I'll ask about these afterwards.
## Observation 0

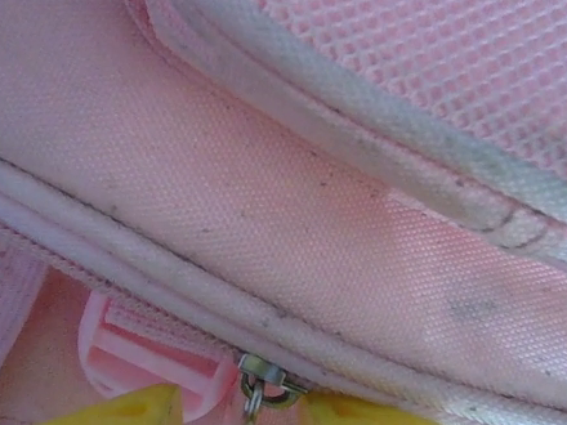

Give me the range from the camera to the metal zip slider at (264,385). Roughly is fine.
8cm.
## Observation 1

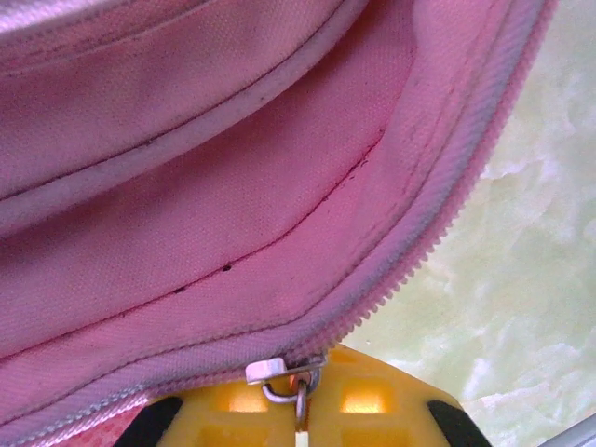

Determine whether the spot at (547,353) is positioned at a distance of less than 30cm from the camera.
Yes.
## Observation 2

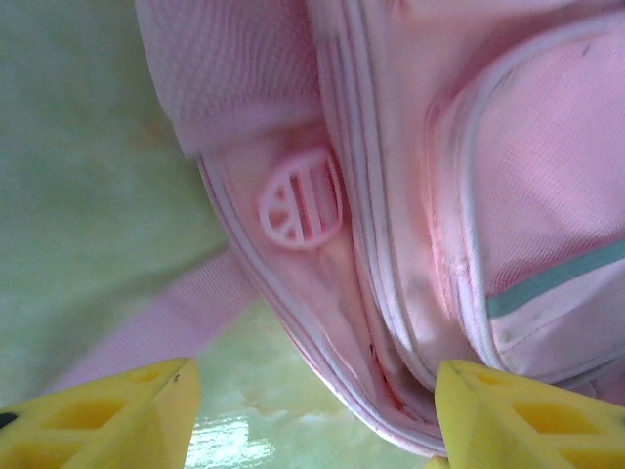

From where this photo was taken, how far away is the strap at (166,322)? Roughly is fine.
15cm.
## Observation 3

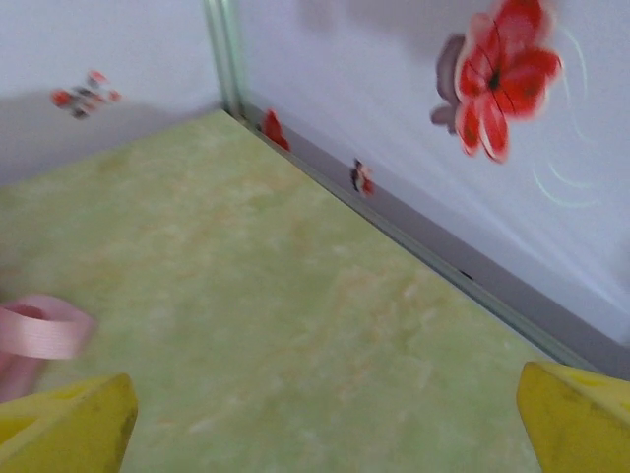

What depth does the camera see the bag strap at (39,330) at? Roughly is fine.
25cm.
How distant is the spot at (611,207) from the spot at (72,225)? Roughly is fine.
45cm.
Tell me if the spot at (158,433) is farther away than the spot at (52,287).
No.
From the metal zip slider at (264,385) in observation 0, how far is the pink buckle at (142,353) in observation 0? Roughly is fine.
2cm.
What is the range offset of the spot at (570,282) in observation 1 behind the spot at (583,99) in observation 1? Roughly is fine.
3cm.
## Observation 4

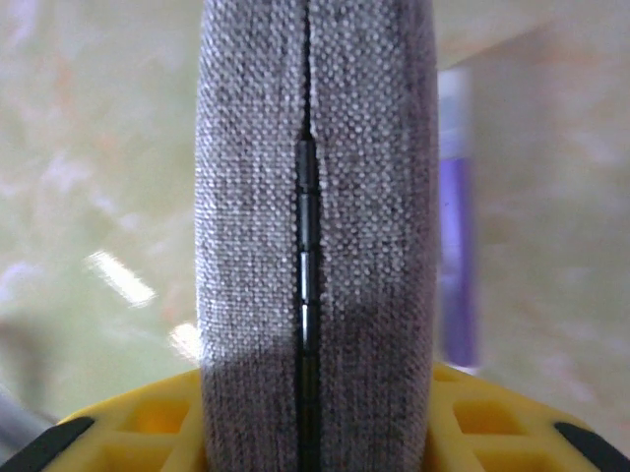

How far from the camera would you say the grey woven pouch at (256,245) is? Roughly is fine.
6cm.
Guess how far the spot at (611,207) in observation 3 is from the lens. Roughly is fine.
24cm.
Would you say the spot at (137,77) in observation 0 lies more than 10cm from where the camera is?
No.
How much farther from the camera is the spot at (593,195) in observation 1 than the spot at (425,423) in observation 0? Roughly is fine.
8cm.
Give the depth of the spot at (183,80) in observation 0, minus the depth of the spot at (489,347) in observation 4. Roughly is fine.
-12cm.
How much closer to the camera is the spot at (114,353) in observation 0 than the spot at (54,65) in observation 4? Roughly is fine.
6cm.
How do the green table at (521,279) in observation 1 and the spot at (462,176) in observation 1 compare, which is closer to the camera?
The spot at (462,176) in observation 1.
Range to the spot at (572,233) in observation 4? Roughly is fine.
19cm.
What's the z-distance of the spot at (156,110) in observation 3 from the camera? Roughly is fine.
50cm.
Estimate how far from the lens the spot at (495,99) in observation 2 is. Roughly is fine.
13cm.
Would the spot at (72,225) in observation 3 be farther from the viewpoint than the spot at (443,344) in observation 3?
Yes.
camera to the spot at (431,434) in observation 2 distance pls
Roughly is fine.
16cm.
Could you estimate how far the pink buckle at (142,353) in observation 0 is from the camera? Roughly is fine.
8cm.
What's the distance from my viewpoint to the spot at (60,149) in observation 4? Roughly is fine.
15cm.
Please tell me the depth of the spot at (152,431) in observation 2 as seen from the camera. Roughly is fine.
7cm.
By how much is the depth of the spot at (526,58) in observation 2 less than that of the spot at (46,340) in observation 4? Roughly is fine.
3cm.
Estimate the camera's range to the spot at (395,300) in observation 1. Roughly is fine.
16cm.
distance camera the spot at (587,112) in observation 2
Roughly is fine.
14cm.
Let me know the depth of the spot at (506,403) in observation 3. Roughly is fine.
25cm.
